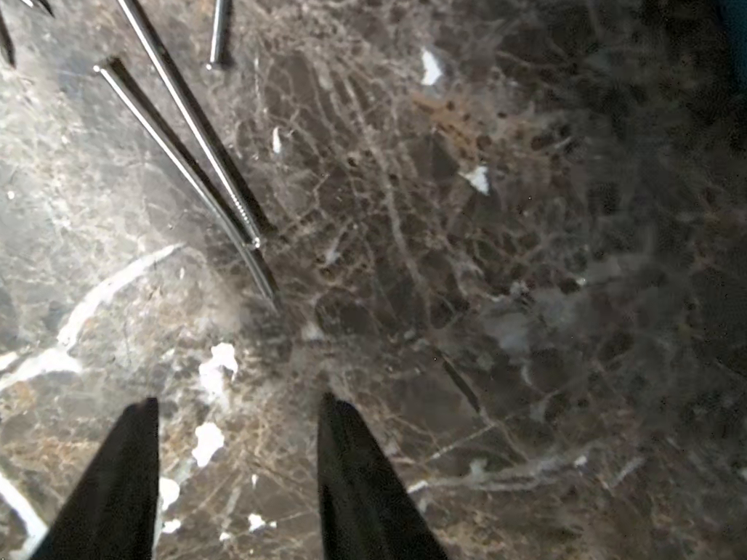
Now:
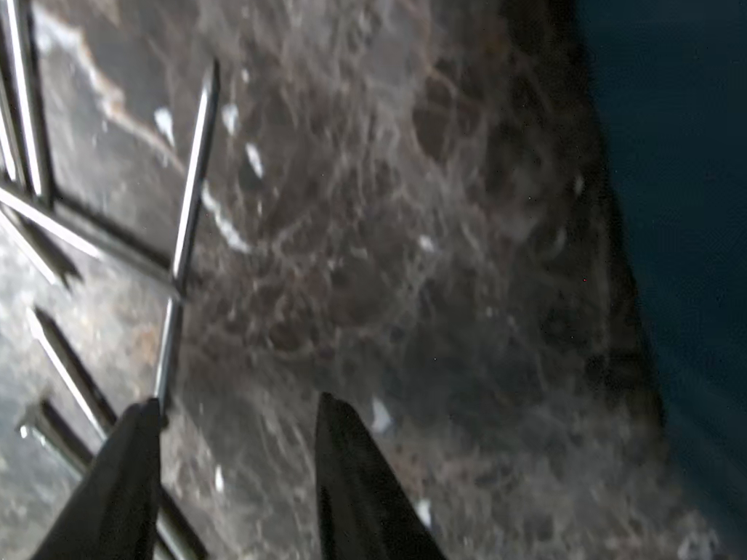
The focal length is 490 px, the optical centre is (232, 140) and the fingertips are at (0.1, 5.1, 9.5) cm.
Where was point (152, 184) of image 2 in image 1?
out of view
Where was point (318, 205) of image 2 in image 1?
out of view
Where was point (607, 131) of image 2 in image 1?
out of view
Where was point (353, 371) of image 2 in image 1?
[401, 19]
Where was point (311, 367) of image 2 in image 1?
[360, 16]
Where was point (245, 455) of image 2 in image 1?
[300, 114]
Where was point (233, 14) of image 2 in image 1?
out of view
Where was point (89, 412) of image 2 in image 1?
[155, 68]
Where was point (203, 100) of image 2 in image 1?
out of view
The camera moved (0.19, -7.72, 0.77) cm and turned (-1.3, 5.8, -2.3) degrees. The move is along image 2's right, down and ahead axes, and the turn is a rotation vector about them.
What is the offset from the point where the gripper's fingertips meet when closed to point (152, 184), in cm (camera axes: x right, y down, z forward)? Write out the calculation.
Match in image 1: out of view, so can't triangulate
Depth ≈ 10.0 cm
Right of the camera = (x − centre x) × depth ÷ focal length = (152 − 232) × 10.0 ÷ 490 = -1.6 cm
Down from the camera = (y − centre y) × depth ÷ focal length = (184 − 140) × 10.0 ÷ 490 = 0.9 cm
Offset = (right, down, depth) − fingertips = (-1.6, 0.9, 10.0) − (0.1, 5.1, 9.5) = (-1.7, -4.2, 0.5) cm
Between the fingers? no
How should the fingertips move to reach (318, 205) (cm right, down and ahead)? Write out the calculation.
Match in image 1: out of view, so can't triangulate
Depth ≈ 10.3 cm
Right of the camera = (x − centre x) × depth ÷ focal length = (318 − 232) × 10.3 ÷ 490 = 1.8 cm
Down from the camera = (y − centre y) × depth ÷ focal length = (205 − 140) × 10.3 ÷ 490 = 1.4 cm
Offset = (right, down, depth) − fingertips = (1.8, 1.4, 10.3) − (0.1, 5.1, 9.5) = (1.7, -3.7, 0.8) cm
Between the fingers? no
